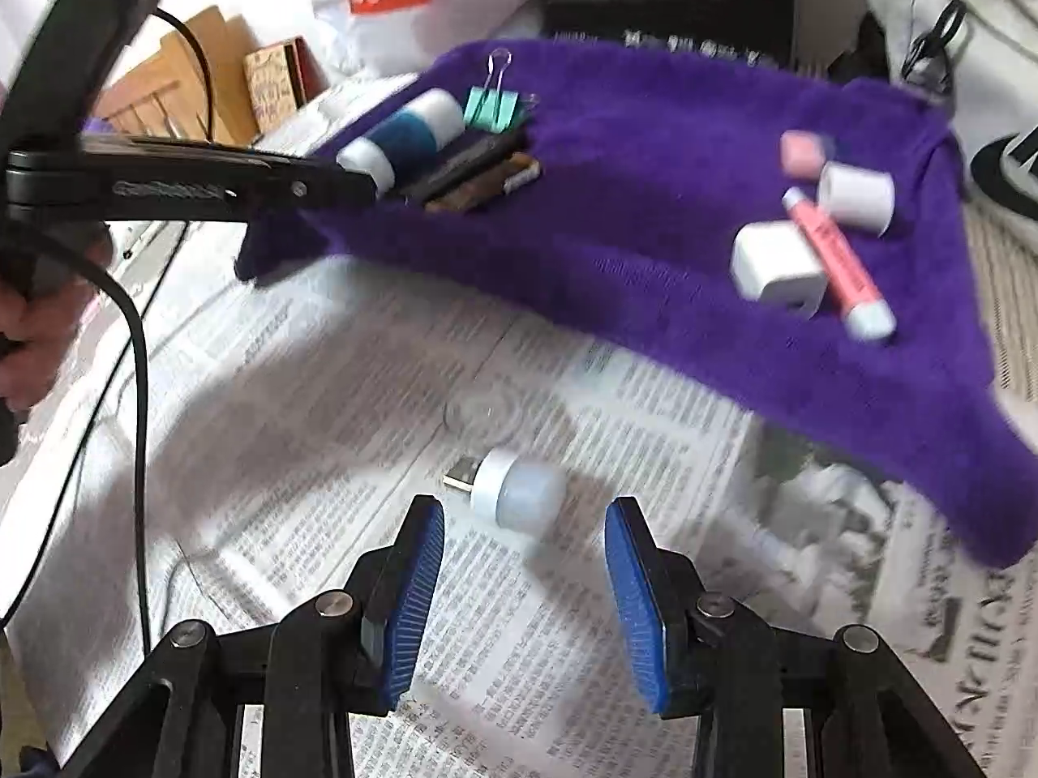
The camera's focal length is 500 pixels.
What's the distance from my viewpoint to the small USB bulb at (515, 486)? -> Around 13.5 centimeters
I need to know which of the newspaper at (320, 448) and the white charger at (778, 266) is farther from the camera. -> The newspaper
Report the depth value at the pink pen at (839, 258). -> Around 16.6 centimeters
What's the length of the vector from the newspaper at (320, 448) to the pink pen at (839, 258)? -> Around 21.7 centimeters
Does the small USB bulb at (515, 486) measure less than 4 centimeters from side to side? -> Yes
